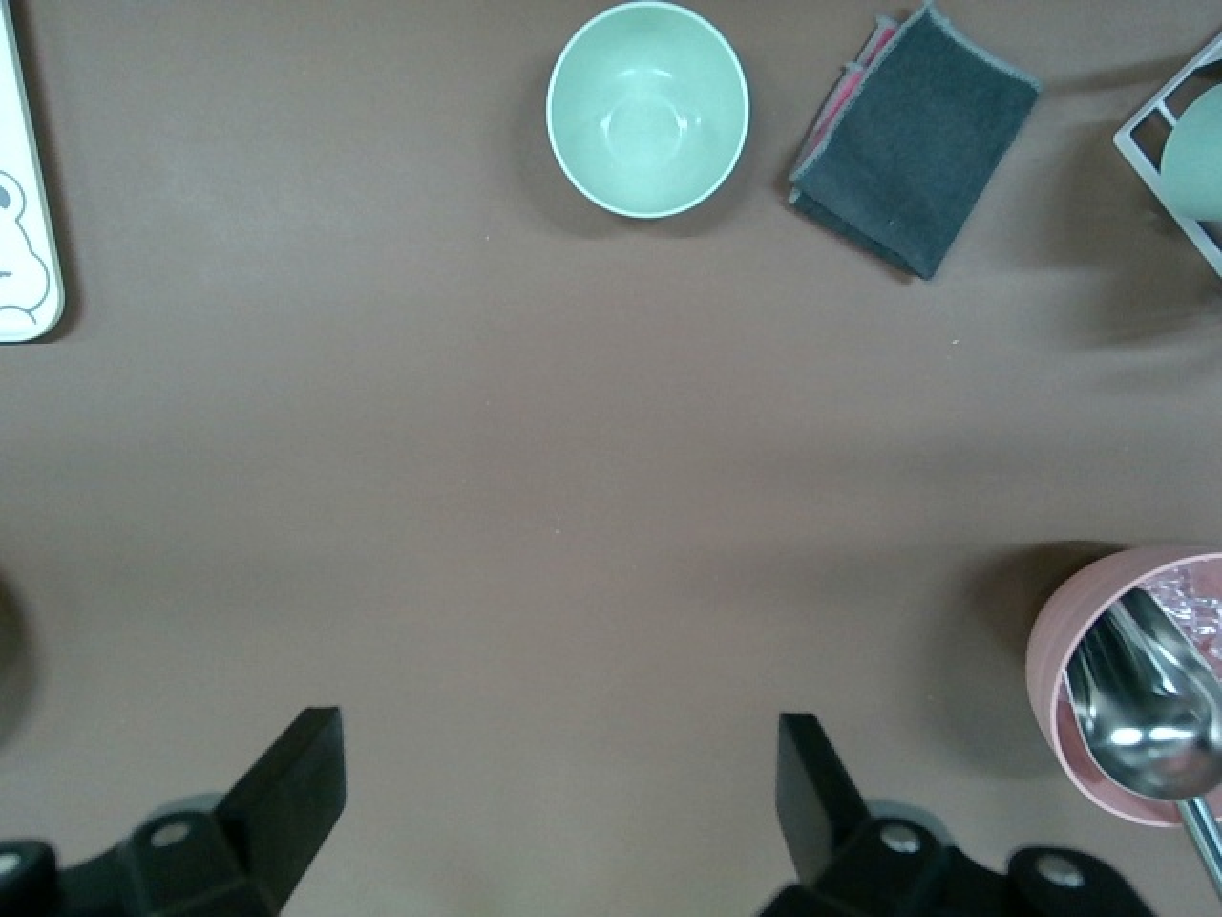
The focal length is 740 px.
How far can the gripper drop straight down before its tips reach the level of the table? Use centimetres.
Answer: Roughly 36 centimetres
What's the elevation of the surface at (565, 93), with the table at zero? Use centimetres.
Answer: Roughly 3 centimetres
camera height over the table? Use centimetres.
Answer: Roughly 51 centimetres
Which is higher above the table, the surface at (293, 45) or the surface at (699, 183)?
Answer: The surface at (699, 183)
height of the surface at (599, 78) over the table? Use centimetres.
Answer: Roughly 2 centimetres
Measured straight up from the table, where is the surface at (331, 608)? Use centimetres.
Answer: Roughly 0 centimetres
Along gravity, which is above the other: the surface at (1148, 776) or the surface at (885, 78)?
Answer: The surface at (1148, 776)
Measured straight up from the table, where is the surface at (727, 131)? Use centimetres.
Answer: Roughly 3 centimetres
